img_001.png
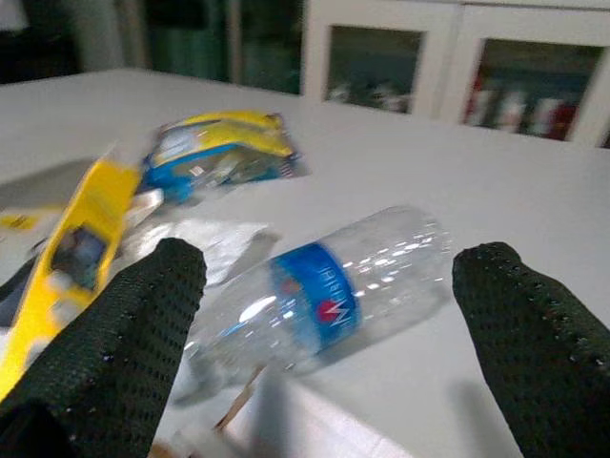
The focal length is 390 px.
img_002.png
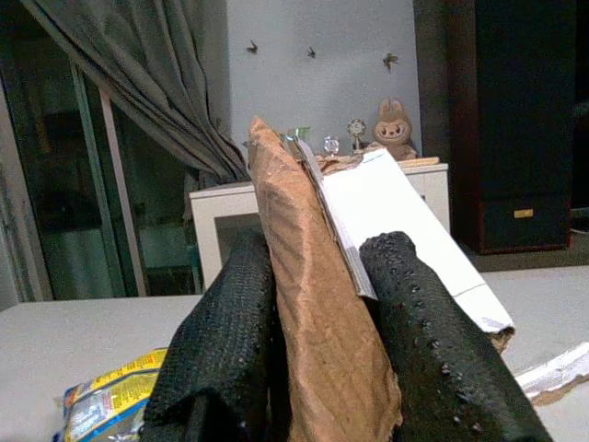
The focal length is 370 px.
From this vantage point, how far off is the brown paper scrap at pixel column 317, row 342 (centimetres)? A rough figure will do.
In this image, the depth of the brown paper scrap at pixel column 317, row 342 is roughly 6 cm.
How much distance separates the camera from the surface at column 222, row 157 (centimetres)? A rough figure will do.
The distance from the camera to the surface at column 222, row 157 comes out to 136 cm.
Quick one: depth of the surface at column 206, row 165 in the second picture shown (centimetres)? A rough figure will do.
The camera sees the surface at column 206, row 165 in the second picture shown at a depth of 137 cm.
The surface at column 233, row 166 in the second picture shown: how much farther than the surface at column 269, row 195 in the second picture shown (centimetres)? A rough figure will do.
The surface at column 233, row 166 in the second picture shown is more remote from the camera than the surface at column 269, row 195 in the second picture shown by 129 cm.
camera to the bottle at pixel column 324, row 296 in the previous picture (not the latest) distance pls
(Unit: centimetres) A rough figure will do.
The range from the camera to the bottle at pixel column 324, row 296 in the previous picture (not the latest) is 17 cm.
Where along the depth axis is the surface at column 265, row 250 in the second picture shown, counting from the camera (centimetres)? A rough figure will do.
The surface at column 265, row 250 in the second picture shown appears at a camera distance of 8 cm.
